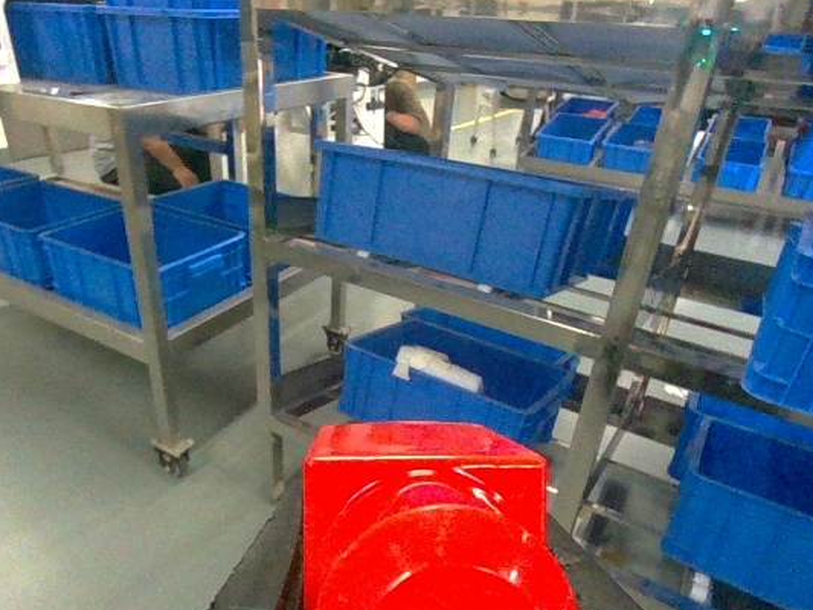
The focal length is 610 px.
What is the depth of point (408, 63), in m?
1.33
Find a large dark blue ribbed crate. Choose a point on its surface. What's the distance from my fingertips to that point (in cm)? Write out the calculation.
Where the fingertips would meet: pixel (400, 507), depth ≈ 10.1 cm
Large dark blue ribbed crate: pixel (513, 231), depth ≈ 93.9 cm
Forward = object depth − fingertip depth = 93.9 − 10.1 = 83.8 cm
Right of the fingertips ≈ 24.9 cm
Down from the fingertips ≈ -23.5 cm
Straight-line distance = √(forward² + right² + down²) = √(83.8² + 24.9² + (-23.5)²) = 90.5 cm
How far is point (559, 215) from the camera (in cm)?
89.7
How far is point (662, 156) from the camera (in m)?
0.73
